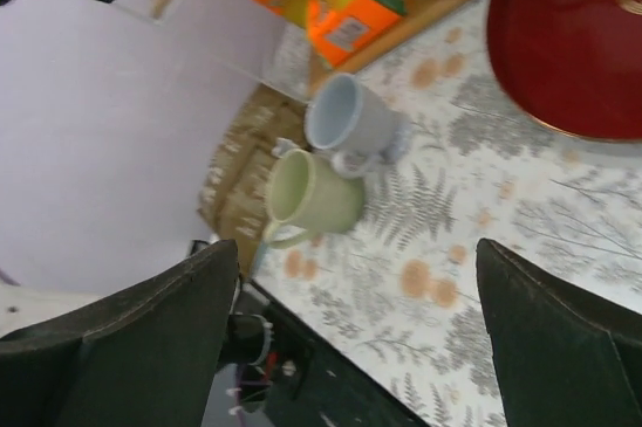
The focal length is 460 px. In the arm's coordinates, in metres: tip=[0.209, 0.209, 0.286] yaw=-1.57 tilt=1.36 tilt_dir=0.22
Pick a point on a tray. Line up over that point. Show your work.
Tray: pixel (613, 49)
Where the gripper would land: (634, 320)
Gap right in the picture: about 0.032 m, after correcting for the viewing angle (in raw pixels, the point is left of the landing spot)
Gap up in the picture: about 0.216 m
Picture right, in the arm's axes = (cos(yaw), sin(yaw)) = (cos(-1.57), sin(-1.57)) = (0.001, -1.000)
Picture up, in the arm's axes = (-sin(yaw), cos(yaw)) = (1.000, 0.001)
Move = gap right * picture right + gap up * picture up = 0.032 * (0.001, -1.000) + 0.216 * (1.000, 0.001) = (0.216, -0.032) m
New position = tip + move = (0.209, 0.209) + (0.216, -0.032) = (0.425, 0.177) m
Length of the move = sqrt(0.216^2 + (-0.032)^2) = 0.218 m
Lined up to begin with (within 0.02 m)? 0.218 >= 0.02, so no
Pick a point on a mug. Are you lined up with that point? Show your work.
Mug: pixel (308, 195)
Where the gripper would land: (634, 320)
Gap right in the picture: about -0.265 m
Gap up in the picture: about 0.146 m
Picture right, in the arm's axes = (cos(yaw), sin(yaw)) = (cos(-1.57), sin(-1.57)) = (0.001, -1.000)
Picture up, in the arm's axes = (-sin(yaw), cos(yaw)) = (1.000, 0.001)
Move = gap right * picture right + gap up * picture up = -0.265 * (0.001, -1.000) + 0.146 * (1.000, 0.001) = (0.146, 0.265) m
New position = tip + move = (0.209, 0.209) + (0.146, 0.265) = (0.355, 0.474) m
Length of the move = sqrt(0.146^2 + 0.265^2) = 0.303 m
Lined up (within 0.02 m)? 0.303 >= 0.02, so no
